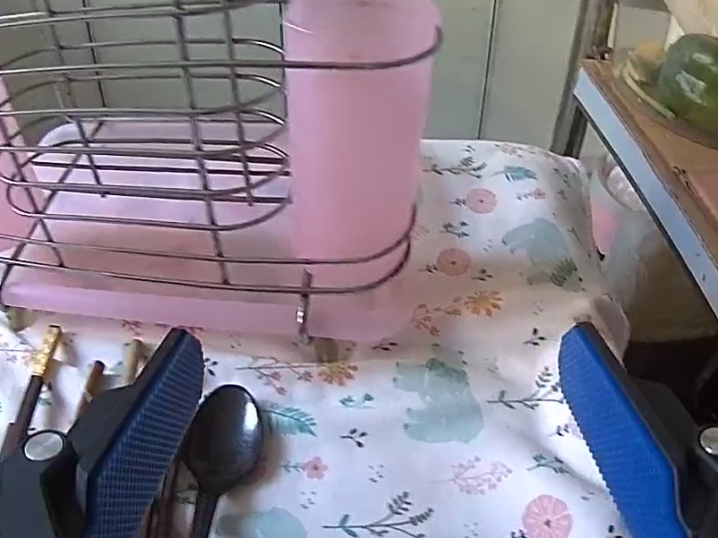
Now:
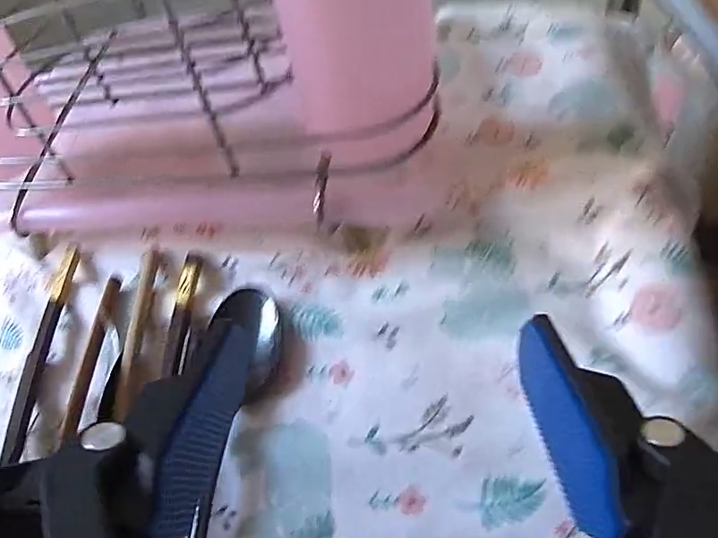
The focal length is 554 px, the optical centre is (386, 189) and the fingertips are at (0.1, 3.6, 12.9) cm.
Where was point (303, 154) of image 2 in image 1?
[289, 271]
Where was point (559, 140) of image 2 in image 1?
[510, 274]
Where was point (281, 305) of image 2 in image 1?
[259, 405]
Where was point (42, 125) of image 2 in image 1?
[35, 206]
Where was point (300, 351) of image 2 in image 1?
[277, 447]
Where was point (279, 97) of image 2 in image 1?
[275, 218]
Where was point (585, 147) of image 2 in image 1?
[532, 281]
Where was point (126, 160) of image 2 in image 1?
[118, 254]
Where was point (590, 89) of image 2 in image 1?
[540, 228]
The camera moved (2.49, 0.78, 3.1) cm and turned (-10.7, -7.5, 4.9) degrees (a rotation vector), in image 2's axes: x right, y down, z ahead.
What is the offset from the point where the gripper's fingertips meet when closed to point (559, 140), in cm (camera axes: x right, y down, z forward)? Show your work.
Match in image 1: (510, 274)
Lens distortion: too large to triangulate
Depth by eye: about 26.3 cm
Right of the camera: about 8.5 cm
Down from the camera: about -2.4 cm
From the fingertips = (right, down, depth) - fingertips = (8.5, -2.4, 26.3) - (0.1, 3.6, 12.9) = (8.4, -6.0, 13.4) cm
Between the fingers? no
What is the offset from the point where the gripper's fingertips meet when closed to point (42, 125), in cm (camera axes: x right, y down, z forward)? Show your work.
Match in image 1: (35, 206)
Lens distortion: large, but it has little effect on this depth
Without the rotation = (35, 206) rotated by (10.7, 7.5, -4.9) degrees = (126, 130)
Shift in x = 126 - 42 = 84 px
Pixels from centre = 126 - 386 = -260 px
Depth = (focal length * move right - pixels from centre * move ahead) / shift = (554 * 2.49 - (-260) * 3.1) / 84 = (1379.46 - (-806)) / 84 = 2185.46 / 84 = 26.0 cm
Right of the camera: about -18.9 cm
Down from the camera: about -3.5 cm
From the fingertips = (right, down, depth) - fingertips = (-18.9, -3.5, 26.0) - (0.1, 3.6, 12.9) = (-19.0, -7.1, 13.1) cm
Between the fingers? no
